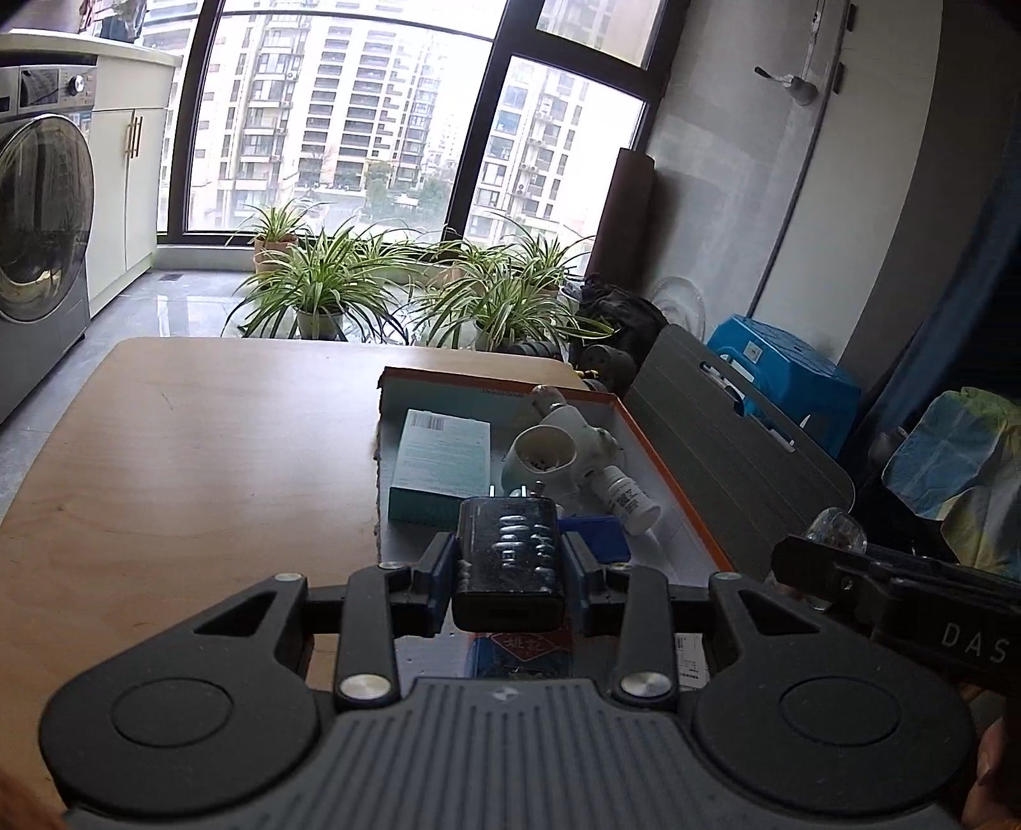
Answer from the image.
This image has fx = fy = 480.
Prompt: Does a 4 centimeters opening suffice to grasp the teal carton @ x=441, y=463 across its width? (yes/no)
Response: No.

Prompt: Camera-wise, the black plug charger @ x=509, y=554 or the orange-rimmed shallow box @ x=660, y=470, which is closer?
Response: The black plug charger is nearer the lens.

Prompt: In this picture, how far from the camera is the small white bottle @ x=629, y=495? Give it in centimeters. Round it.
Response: Depth: 36 centimeters.

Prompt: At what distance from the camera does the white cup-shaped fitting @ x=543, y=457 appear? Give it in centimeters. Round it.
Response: The depth is 34 centimeters.

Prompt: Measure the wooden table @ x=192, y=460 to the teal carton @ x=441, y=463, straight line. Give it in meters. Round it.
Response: Best guess: 0.20 meters.

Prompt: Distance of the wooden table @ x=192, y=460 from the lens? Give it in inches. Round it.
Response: 12 inches or so.

